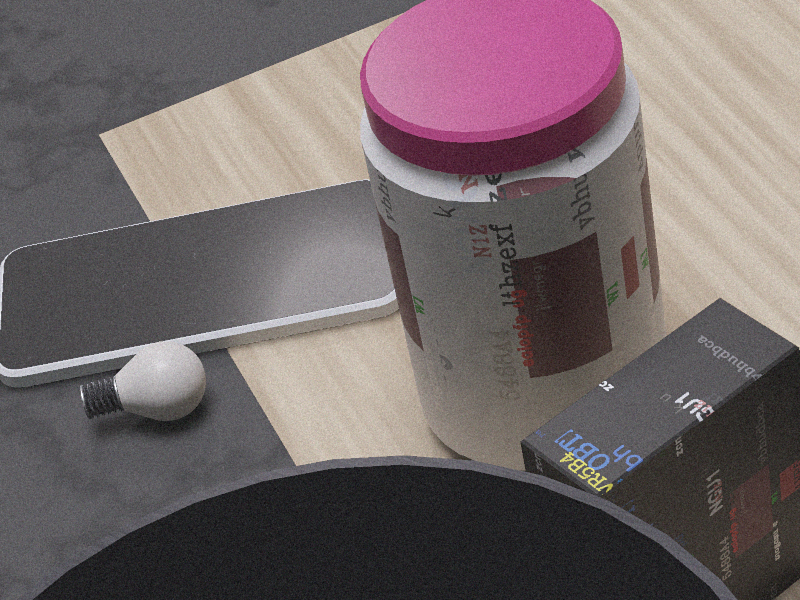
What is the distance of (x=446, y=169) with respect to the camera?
0.570 m

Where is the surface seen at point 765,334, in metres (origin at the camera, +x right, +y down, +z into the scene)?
(0.095, 0.009, 0.549)

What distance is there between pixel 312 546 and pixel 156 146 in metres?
0.315

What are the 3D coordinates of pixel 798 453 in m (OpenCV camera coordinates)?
(0.107, 0.041, 0.569)

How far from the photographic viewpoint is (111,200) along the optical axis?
784 millimetres

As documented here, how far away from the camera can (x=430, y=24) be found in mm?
600

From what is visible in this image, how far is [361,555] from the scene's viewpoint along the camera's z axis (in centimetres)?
52.4

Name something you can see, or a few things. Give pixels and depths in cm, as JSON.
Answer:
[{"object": "jar", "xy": [511, 210], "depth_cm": 57.2}, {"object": "bulb", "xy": [150, 385], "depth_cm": 67.6}]

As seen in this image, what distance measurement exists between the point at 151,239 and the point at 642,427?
0.269 meters

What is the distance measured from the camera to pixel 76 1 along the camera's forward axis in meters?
0.888

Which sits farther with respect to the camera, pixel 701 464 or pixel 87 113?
pixel 87 113

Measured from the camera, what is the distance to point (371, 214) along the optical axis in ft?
2.428

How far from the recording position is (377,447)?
0.668 m

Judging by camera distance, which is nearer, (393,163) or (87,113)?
(393,163)

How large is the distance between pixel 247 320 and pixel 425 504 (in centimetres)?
21.3

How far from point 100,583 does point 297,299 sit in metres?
0.225

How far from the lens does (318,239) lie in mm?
735

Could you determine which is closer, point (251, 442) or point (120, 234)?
point (251, 442)
